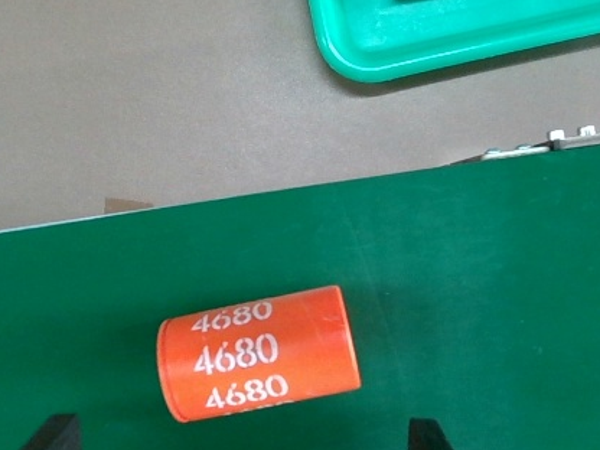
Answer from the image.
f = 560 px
Input: In three-dimensional space, how far apart are point (93, 45) and point (473, 51)?
A: 9.0 cm
B: 22.0 cm
C: 14.0 cm
D: 34.3 cm
Output: B: 22.0 cm
Input: Depth-wise, which is further back, point (589, 390) or point (182, 127)?
A: point (182, 127)
B: point (589, 390)
Output: A: point (182, 127)
Input: Tell me the distance from the camera to point (93, 45).
A: 69.4 cm
B: 15.6 cm
C: 7.4 cm
D: 32.9 cm
Output: D: 32.9 cm
Input: Identify the one closer to the camera: point (556, 313) or point (290, 325).
A: point (290, 325)
B: point (556, 313)
Output: A: point (290, 325)
